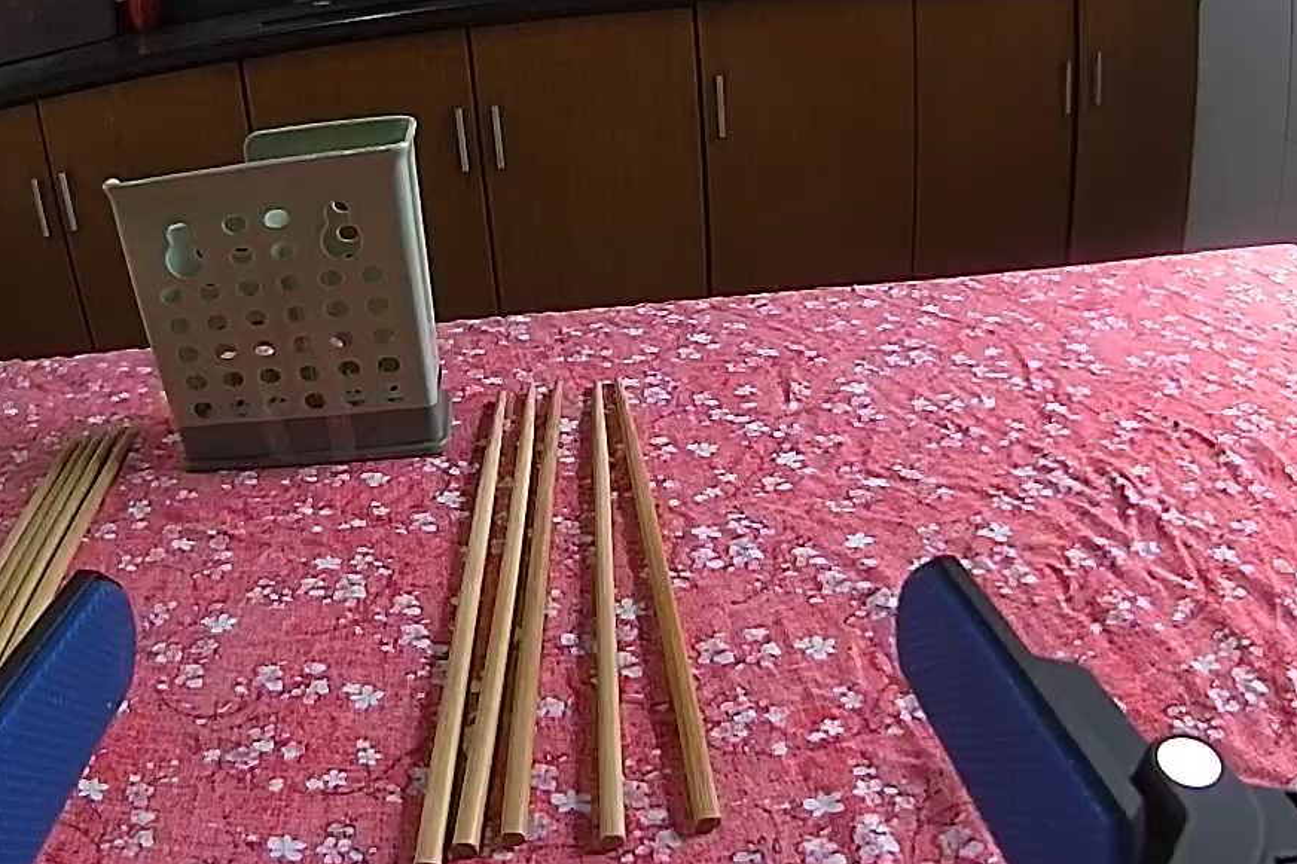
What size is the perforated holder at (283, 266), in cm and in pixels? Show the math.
Real size ~ 15.4 cm
Edges: (257, 132), (295, 463)
Apparent size = sqrt((295 - 257)**2 + (463 - 132)**2) = 333 px
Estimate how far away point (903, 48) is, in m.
1.485
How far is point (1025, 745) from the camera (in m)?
0.073
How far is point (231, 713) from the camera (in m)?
0.266
